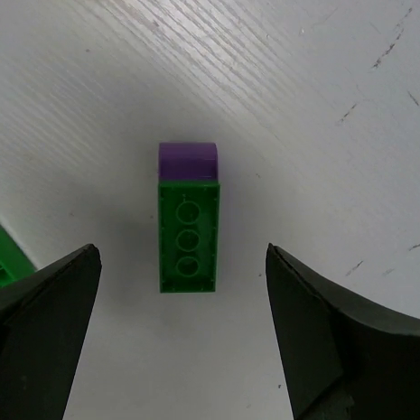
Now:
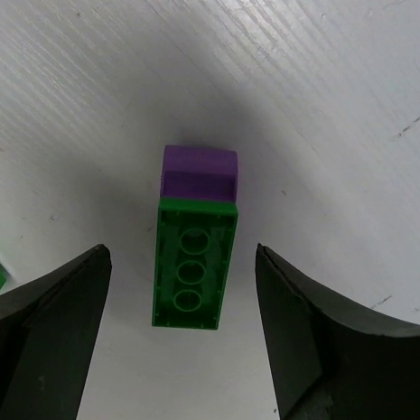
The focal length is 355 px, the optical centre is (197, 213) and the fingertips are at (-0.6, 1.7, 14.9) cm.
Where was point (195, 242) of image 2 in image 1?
[189, 213]
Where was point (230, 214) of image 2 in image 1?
[214, 186]
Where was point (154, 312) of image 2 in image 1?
[161, 279]
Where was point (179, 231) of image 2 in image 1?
[175, 205]
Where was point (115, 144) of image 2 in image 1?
[120, 147]
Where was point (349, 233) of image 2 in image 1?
[316, 206]
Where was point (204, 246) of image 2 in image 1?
[196, 215]
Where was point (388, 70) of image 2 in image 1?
[324, 71]
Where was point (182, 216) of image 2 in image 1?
[176, 191]
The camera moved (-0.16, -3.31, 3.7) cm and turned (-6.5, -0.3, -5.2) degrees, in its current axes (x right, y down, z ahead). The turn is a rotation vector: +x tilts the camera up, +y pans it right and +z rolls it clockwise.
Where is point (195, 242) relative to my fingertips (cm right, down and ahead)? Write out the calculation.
Match in image 1: (189, 213)
Lens distortion: small
Without the rotation = (189, 213) rotated by (6.5, 0.3, 5.2) degrees = (193, 172)
Shift in y = 172 - 242 = -70 px
Pixels from centre = 172 - 213 = -41 px
Depth = (focal length · move down - pixels from centre · move ahead) / shift = (355 · (-3.31) - (-41) · 3.7) / (-70) = (-1175.05 - (-151.7)) / (-70) = -1023.35 / (-70) = 14.6 cm
Right of the camera = (x - centre x) · depth / focal length = (195 - 197) · 14.6 / 355 = -0.1 cm
Down from the camera = (y - centre y) · depth / focal length = (242 - 213) · 14.6 / 355 = 1.2 cm
From the fingertips = (right, down, depth) - fingertips = (-0.1, 1.2, 14.6) - (-0.6, 1.7, 14.9) = (0.5, -0.5, -0.3) cm
Is that point where the fingertips would close? yes
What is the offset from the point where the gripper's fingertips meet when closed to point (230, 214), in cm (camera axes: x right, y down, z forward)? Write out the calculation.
Match in image 1: (214, 186)
Lens distortion: small
Without the rotation = (214, 186) rotated by (6.5, 0.3, 5.2) degrees = (220, 147)
Shift in y = 147 - 214 = -67 px
Pixels from centre = 147 - 213 = -66 px
Depth = (focal length · move down - pixels from centre · move ahead) / shift = (355 · (-3.31) - (-66) · 3.7) / (-67) = (-1175.05 - (-244.2)) / (-67) = -930.85 / (-67) = 13.9 cm
Right of the camera = (x - centre x) · depth / focal length = (230 - 197) · 13.9 / 355 = 1.3 cm
Down from the camera = (y - centre y) · depth / focal length = (214 - 213) · 13.9 / 355 = 0.0 cm
From the fingertips = (right, down, depth) - fingertips = (1.3, 0.0, 13.9) - (-0.6, 1.7, 14.9) = (1.9, -1.7, -1.0) cm
Is that point where the fingertips would close? maybe
